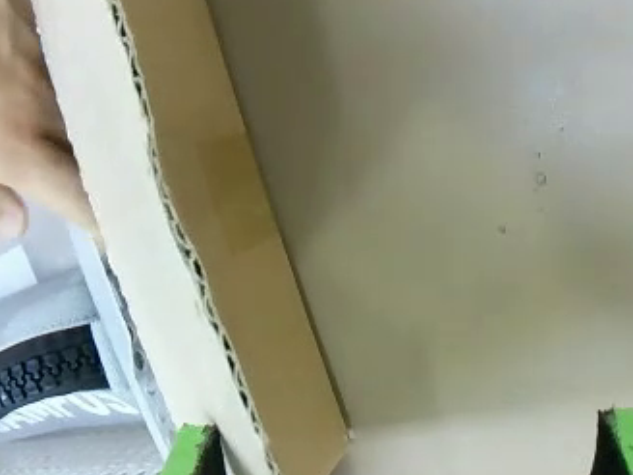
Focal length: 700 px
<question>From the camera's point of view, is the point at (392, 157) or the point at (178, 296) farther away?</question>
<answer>the point at (392, 157)</answer>
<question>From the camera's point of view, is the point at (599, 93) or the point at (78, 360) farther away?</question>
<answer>the point at (78, 360)</answer>
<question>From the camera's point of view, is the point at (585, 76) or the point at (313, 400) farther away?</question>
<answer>the point at (313, 400)</answer>
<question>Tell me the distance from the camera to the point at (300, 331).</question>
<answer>30.7 centimeters</answer>
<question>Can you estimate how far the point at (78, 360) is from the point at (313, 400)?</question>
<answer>10.4 centimeters</answer>
